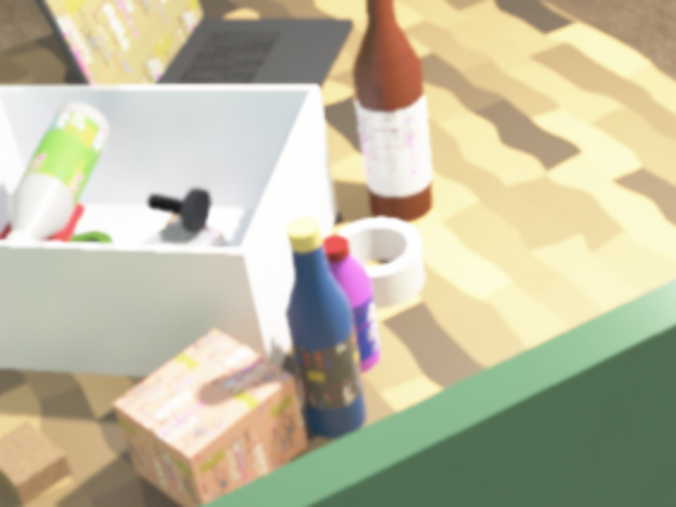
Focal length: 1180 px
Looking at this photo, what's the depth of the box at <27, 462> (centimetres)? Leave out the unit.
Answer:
110.3
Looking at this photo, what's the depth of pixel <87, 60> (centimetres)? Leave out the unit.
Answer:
154.4
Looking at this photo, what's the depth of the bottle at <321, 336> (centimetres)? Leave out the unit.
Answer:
103.8
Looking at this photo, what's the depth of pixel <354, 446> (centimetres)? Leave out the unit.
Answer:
38.6
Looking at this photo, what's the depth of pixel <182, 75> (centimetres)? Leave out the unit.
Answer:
171.4
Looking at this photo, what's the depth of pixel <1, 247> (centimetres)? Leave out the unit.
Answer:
115.0
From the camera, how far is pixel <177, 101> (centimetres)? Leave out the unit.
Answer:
136.2
